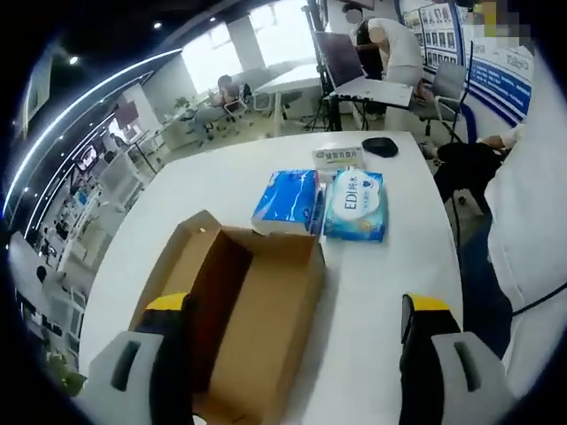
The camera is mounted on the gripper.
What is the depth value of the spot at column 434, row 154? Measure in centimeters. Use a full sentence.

The spot at column 434, row 154 is at a depth of 74.5 centimeters.

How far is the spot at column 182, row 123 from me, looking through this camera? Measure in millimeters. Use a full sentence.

The z-distance from the camera to the spot at column 182, row 123 is 2782 millimeters.

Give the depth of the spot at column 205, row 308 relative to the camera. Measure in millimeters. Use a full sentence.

The camera sees the spot at column 205, row 308 at a depth of 236 millimeters.

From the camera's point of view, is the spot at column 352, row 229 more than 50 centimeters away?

Nope

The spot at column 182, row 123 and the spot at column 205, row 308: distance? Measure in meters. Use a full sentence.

The vector from the spot at column 182, row 123 to the spot at column 205, row 308 has a length of 3.762 meters.

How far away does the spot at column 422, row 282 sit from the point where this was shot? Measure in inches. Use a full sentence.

The distance between the lens and the spot at column 422, row 282 is 8.9 inches.

